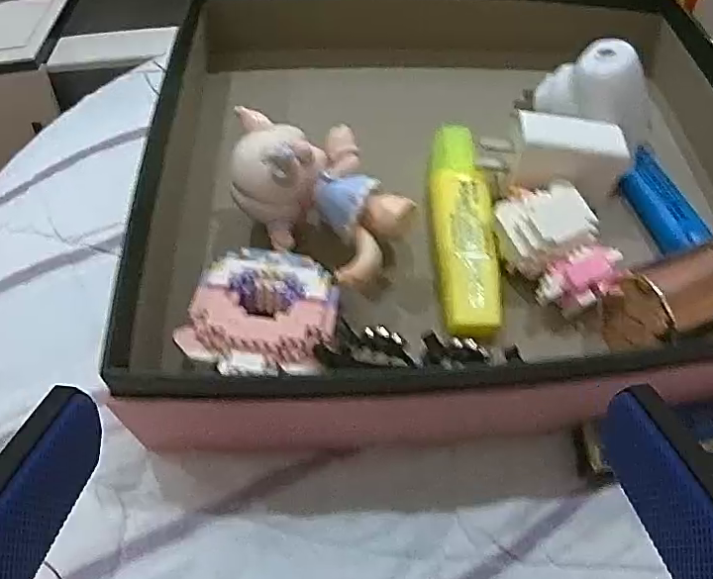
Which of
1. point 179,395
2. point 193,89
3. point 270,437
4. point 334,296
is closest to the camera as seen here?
point 179,395

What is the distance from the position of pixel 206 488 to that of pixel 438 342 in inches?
3.78

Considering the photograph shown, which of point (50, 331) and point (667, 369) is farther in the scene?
point (50, 331)

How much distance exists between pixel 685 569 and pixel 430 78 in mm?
296

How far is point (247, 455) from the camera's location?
0.692ft

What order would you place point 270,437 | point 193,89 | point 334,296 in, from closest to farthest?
1. point 270,437
2. point 334,296
3. point 193,89

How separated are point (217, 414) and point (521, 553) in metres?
0.11

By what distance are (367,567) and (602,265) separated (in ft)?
0.47

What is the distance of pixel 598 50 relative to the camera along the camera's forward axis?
10.39 inches

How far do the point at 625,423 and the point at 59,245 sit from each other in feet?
0.80

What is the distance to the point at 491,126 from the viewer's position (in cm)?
30.6

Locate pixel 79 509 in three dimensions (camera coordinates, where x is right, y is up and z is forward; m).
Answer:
(-0.098, -0.081, 0.193)

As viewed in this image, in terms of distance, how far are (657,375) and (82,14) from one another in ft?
3.43

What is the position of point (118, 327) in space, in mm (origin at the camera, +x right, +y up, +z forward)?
(-74, -13, 182)

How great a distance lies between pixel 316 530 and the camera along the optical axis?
0.20 metres

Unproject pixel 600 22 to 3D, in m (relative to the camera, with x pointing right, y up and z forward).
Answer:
(0.148, 0.156, 0.320)

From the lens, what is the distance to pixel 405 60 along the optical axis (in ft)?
1.08

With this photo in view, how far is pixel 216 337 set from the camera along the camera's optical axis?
207 mm

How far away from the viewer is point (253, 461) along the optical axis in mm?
210

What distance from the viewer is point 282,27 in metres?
0.32

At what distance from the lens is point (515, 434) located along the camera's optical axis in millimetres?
213

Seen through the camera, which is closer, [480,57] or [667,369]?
[667,369]

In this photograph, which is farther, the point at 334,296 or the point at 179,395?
the point at 334,296
